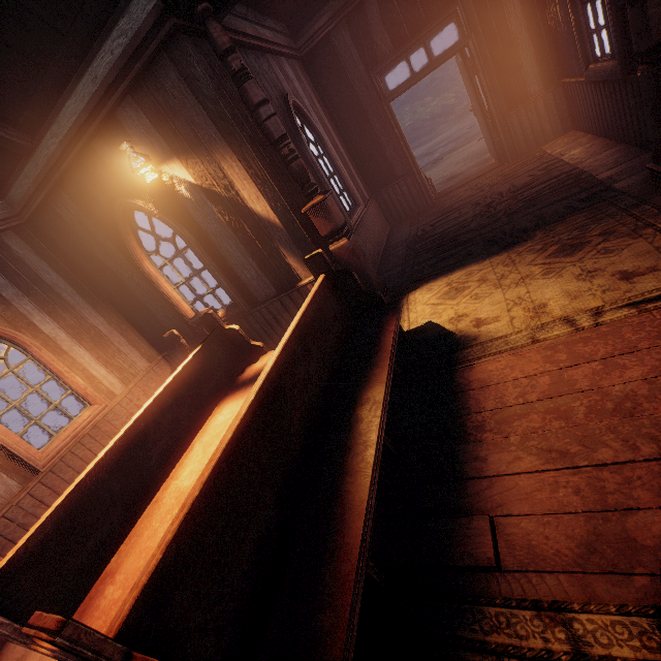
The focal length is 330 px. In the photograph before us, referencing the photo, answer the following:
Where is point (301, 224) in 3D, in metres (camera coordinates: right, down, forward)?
(-0.38, -1.35, 4.22)

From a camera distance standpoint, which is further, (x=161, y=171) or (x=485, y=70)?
(x=485, y=70)

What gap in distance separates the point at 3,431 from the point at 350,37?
8312mm

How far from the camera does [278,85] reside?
5.15 meters

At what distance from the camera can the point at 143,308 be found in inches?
227

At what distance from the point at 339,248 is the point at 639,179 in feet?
11.0

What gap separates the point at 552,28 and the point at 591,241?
4.75 metres

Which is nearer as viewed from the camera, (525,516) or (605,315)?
(525,516)

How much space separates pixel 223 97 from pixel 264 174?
2.89 ft

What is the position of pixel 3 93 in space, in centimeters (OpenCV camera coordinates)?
(-388, -281, 392)

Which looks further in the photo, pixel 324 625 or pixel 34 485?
pixel 34 485

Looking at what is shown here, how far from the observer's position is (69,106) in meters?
3.96

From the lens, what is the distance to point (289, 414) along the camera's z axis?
2.18 meters

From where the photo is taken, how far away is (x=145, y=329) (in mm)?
6086

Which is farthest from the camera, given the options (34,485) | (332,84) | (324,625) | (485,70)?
(332,84)

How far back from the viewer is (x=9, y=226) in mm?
4980

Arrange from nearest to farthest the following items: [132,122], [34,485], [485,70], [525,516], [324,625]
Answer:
[324,625] < [525,516] < [132,122] < [34,485] < [485,70]

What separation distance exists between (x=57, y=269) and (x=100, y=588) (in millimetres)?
5050

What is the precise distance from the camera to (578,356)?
2.28 meters

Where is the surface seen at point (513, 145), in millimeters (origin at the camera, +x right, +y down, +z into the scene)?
(3551, -3591, 6402)

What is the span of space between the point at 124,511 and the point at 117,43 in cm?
457

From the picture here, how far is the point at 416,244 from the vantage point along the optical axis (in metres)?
5.79

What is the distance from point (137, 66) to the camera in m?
3.53
